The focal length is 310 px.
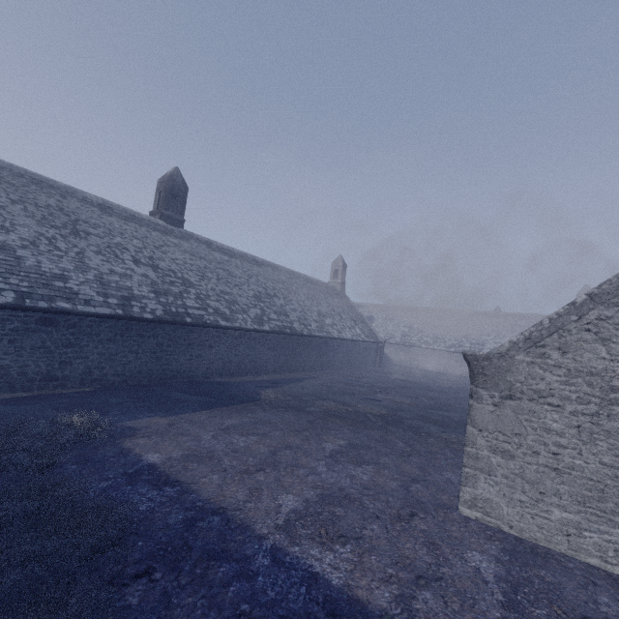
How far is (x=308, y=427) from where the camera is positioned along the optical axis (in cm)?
1065

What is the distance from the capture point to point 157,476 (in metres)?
6.26

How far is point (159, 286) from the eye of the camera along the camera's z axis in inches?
607

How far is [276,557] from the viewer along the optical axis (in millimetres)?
4500

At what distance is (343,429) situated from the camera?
35.6 ft

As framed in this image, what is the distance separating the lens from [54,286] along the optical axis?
11.4 metres

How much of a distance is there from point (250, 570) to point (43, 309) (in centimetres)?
1091

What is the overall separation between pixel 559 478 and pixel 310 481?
4741mm

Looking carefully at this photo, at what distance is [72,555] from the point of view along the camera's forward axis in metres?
3.74

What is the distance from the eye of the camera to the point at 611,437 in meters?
5.33

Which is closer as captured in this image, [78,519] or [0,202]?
[78,519]

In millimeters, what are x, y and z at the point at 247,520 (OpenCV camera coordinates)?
(-1056, 3577, 5238)

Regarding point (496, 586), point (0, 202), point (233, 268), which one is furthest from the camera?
point (233, 268)

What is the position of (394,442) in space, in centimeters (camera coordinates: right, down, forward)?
(279, 439, 1022)

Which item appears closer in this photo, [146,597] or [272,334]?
[146,597]

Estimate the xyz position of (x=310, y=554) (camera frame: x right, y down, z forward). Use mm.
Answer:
(22, 3682, 4648)

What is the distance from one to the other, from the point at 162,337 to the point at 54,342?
399 cm

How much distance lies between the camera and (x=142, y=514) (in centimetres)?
506

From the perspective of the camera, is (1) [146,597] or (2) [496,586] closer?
(1) [146,597]

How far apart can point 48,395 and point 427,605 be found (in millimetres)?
12171

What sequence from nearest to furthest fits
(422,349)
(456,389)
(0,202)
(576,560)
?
1. (576,560)
2. (0,202)
3. (456,389)
4. (422,349)

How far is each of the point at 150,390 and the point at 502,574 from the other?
40.7 feet

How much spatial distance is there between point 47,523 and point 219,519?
2333 mm
